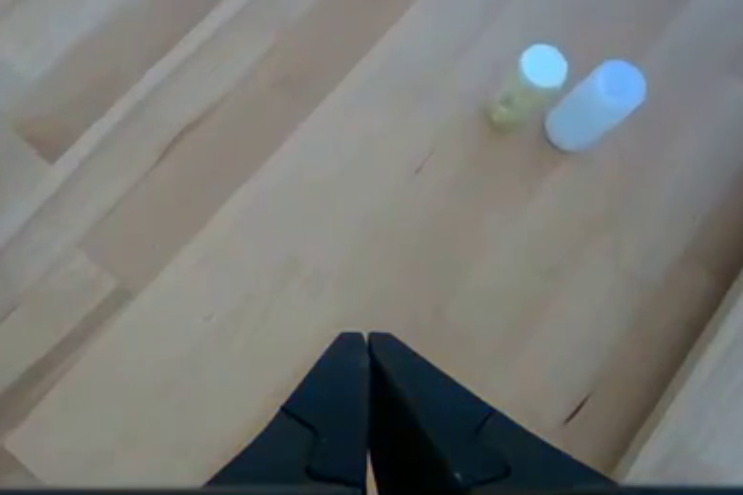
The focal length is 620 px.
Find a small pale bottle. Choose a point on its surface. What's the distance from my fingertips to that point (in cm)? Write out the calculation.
Where the fingertips would meet: at (361, 365), depth ~ 11.0 cm
Small pale bottle: at (533, 86), depth ~ 34.4 cm
Forward = object depth - fingertip depth = 34.4 - 11.0 = 23.4 cm
Right of the fingertips ~ 11.8 cm
Down from the fingertips ~ -11.4 cm
Straight-line distance = sqrt(forward**2 + right**2 + down**2) = sqrt(23.4**2 + 11.8**2 + (-11.4)**2) = 28.6 cm
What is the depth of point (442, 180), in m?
0.392
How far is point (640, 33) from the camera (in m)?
0.422
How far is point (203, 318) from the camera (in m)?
0.367
